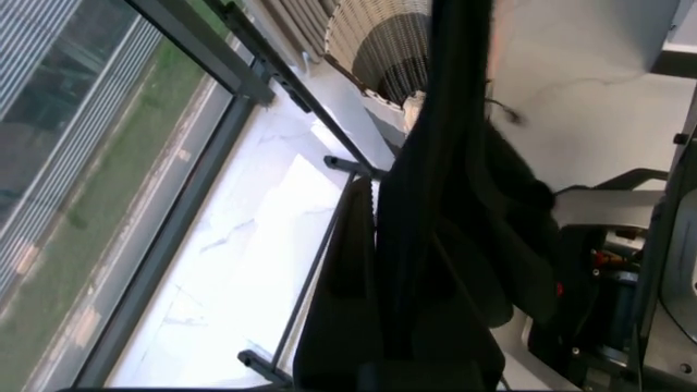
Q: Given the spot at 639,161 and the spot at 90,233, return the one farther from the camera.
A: The spot at 90,233.
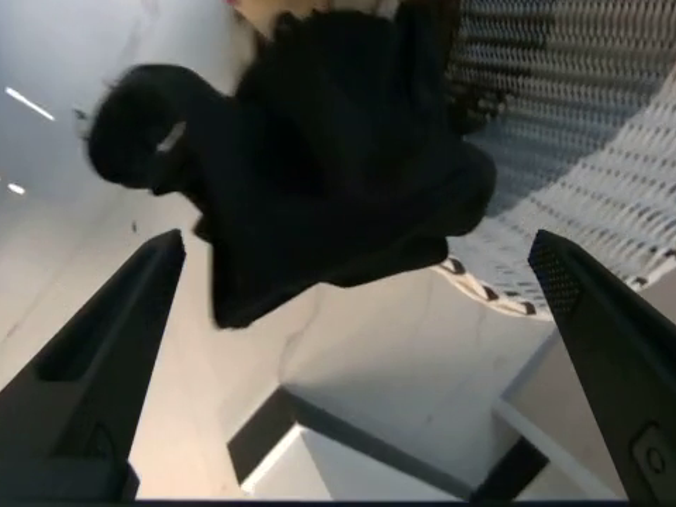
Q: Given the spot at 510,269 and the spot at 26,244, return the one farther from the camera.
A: The spot at 26,244.
